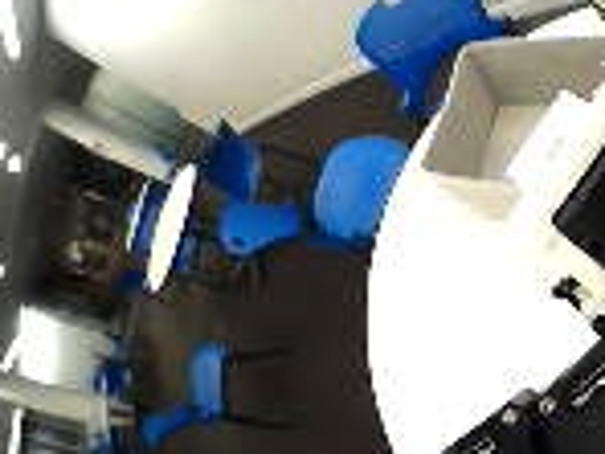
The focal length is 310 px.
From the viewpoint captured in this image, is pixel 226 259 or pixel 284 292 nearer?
pixel 284 292

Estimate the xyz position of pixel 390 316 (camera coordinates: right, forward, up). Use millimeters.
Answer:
(151, 545, -168)

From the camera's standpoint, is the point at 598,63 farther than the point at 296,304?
No

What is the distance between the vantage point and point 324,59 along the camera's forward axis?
7.791ft

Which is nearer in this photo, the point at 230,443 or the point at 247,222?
the point at 247,222

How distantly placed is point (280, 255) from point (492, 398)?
218.1cm

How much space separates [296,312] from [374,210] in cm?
117.7

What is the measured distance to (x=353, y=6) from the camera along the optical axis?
173.5 centimetres

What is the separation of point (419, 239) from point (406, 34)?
742 mm

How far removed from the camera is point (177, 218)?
82.50 inches

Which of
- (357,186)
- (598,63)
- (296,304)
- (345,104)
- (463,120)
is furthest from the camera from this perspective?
(345,104)

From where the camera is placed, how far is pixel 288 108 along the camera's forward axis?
3.39 metres

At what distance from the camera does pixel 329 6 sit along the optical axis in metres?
1.81

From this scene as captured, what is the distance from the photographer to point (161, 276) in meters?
2.06

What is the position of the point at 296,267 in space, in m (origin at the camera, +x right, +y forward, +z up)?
(-0.050, 2.268, -0.288)

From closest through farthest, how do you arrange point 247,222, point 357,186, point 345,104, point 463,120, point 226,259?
point 463,120 < point 247,222 < point 357,186 < point 345,104 < point 226,259

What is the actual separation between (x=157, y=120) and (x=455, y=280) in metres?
5.05

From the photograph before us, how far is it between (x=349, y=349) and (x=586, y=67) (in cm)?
168.2

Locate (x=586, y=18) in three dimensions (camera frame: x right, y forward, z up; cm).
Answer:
(50.5, 33.1, 41.5)

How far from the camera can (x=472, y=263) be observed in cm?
43.9

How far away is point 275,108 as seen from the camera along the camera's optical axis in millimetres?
3352

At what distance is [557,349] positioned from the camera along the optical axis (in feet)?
0.97

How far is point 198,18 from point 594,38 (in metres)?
2.82
